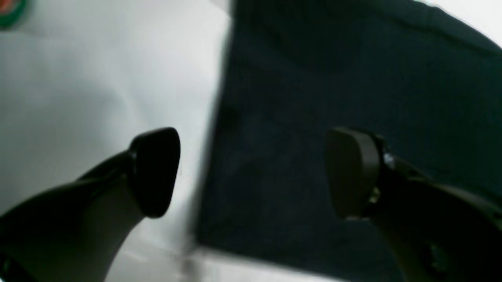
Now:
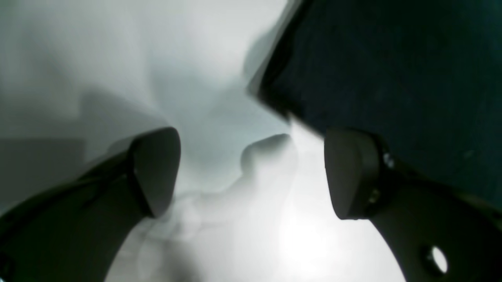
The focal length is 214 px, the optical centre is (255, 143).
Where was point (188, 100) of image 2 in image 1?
[159, 248]
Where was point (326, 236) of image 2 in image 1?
out of view
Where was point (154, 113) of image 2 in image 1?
[139, 264]
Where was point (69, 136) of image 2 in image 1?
out of view
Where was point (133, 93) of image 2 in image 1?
[124, 255]
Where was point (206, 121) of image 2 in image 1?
[173, 260]
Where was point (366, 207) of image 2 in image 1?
on the gripper
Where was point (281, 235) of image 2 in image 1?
out of view
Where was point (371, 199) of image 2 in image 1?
on the gripper
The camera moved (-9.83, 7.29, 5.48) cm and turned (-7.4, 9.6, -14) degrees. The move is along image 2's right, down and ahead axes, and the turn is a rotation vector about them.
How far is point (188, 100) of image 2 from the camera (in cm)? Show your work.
In image 1: (159, 248)
Lens distortion: small
Without the rotation = (159, 248) rotated by (7.4, -9.6, 14) degrees = (97, 193)
Parallax in y = 193 − 100 = 93 px
Pixels from centre = 193 − 143 = 50 px
Depth = (focal length × move down − pixels from centre × move ahead) ÷ parallax = (214 × 7.29 − 50 × 5.48) ÷ 93 = (1560.06 − 274) ÷ 93 = 1286.06 ÷ 93 = 13.8 cm
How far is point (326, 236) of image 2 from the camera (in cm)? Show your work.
In image 1: out of view, so can't triangulate
Depth ≈ 16.2 cm
